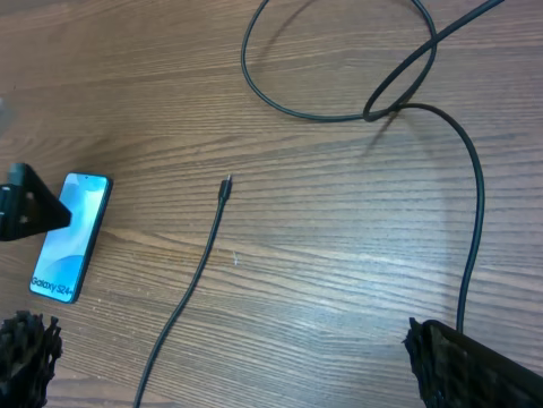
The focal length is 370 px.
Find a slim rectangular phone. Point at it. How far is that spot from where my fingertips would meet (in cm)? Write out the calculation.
Where the fingertips would meet: at (238, 337), depth ≈ 9.5 cm
Slim rectangular phone: at (57, 279), depth ≈ 43.7 cm
Ahead = object depth - fingertip depth = 43.7 - 9.5 = 34.2 cm
Right of the fingertips ≈ -21.7 cm
Down from the fingertips ≈ 5.7 cm
Straight-line distance = sqrt(ahead^2 + right^2 + down^2) = sqrt(34.2^2 + (-21.7)^2 + 5.7^2) = 40.9 cm
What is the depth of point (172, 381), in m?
0.362
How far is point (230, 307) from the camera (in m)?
0.363
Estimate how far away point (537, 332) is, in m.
0.274
